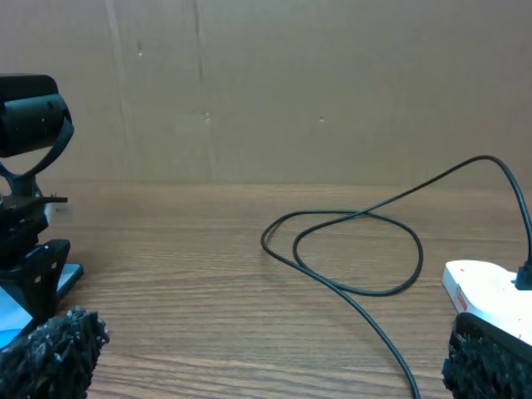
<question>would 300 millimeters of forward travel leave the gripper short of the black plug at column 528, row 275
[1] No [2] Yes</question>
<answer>[1] No</answer>
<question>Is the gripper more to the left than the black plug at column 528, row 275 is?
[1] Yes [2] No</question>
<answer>[1] Yes</answer>
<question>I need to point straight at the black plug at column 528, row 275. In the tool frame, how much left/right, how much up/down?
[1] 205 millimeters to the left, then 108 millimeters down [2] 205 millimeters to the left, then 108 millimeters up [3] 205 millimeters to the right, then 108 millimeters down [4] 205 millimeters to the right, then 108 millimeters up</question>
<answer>[3] 205 millimeters to the right, then 108 millimeters down</answer>
